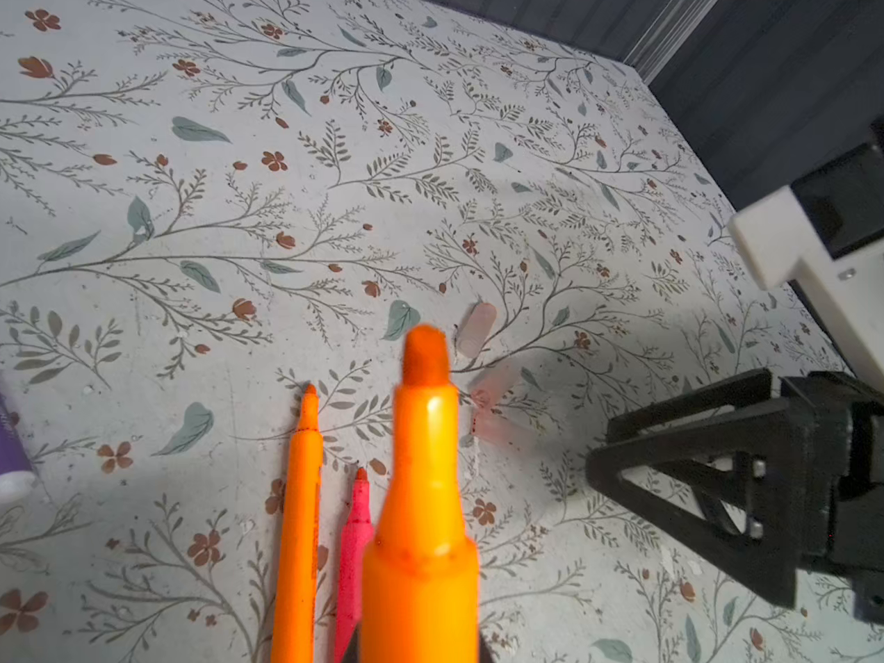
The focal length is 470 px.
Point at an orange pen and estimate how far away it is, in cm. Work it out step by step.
Pixel: (419, 580)
Endpoints: (365, 558), (478, 559)
Apparent size = √((478 - 365)² + (559 - 558)²) = 113 px
Actual size ≈ 1.4 cm
Depth = focal length × actual size / apparent size = 470 × 1.4 / 113 = 5.8 cm
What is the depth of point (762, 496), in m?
0.165
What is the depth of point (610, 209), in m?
0.460
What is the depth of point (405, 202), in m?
0.331
